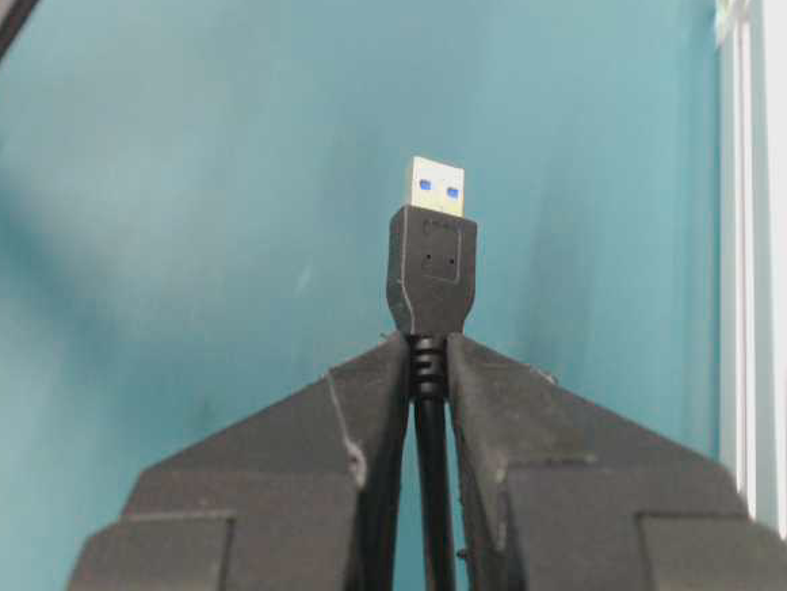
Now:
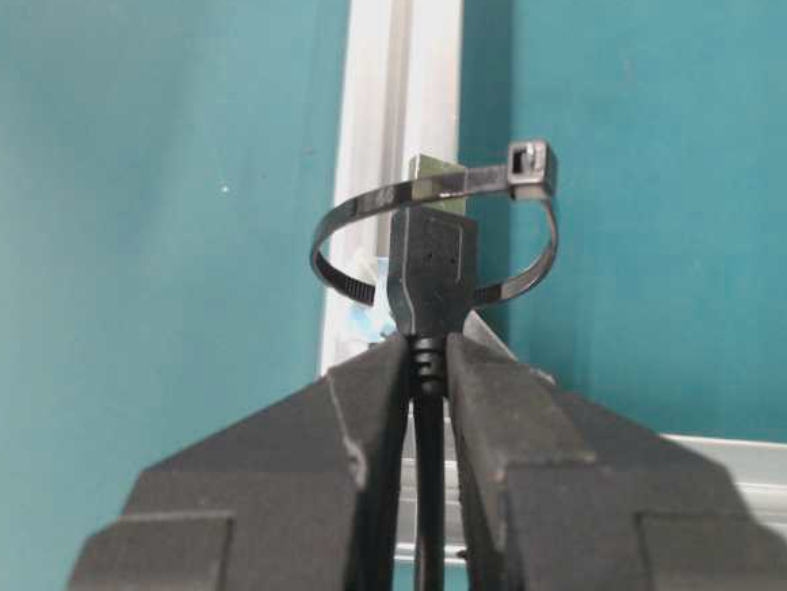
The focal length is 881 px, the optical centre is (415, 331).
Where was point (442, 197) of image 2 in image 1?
moved
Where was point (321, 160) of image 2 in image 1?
out of view
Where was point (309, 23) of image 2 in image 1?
hidden
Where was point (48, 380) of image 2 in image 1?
out of view
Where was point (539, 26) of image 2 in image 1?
out of view
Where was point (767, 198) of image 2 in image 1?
out of view
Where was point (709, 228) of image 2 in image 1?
out of view
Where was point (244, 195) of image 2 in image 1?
out of view
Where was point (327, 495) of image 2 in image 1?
on the gripper
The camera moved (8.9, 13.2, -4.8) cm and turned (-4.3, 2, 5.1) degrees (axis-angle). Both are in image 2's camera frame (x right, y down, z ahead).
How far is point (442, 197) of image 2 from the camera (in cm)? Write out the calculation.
In image 1: it moved, so can't triangulate
Depth ≈ 16.4 cm
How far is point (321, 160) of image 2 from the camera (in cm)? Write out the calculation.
In image 1: out of view, so can't triangulate
Depth ≈ 25.0 cm
